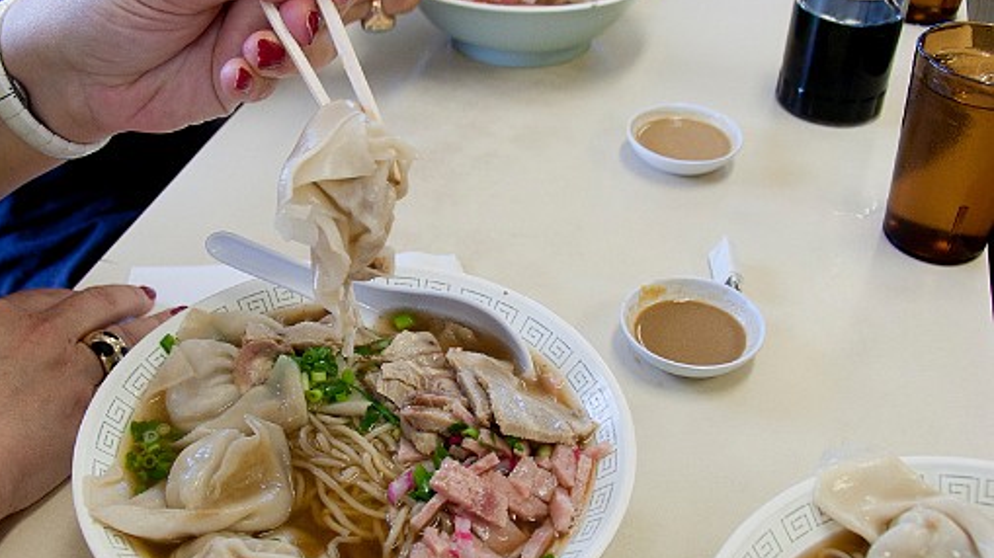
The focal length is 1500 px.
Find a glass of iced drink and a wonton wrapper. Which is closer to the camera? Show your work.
Glass of iced drink: at (946, 149), depth ~ 65.1 cm
Wonton wrapper: at (342, 201), depth ~ 54.3 cm
Comparison: 54.3 < 65.1
Closer: wonton wrapper
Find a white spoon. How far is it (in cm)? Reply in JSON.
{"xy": [370, 293], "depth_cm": 61.4}
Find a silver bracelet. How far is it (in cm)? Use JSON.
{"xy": [14, 92], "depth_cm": 63.2}
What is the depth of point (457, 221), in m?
0.71
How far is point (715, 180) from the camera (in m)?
0.74
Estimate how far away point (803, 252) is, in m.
0.69
